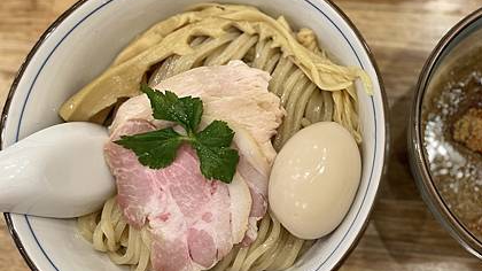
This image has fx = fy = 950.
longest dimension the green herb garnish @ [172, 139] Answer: It's about 6 cm long.
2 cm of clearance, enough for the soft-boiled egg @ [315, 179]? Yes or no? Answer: No.
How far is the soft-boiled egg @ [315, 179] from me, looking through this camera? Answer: It's roughly 45 cm from the lens.
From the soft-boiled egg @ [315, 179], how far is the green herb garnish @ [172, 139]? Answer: Roughly 7 cm.
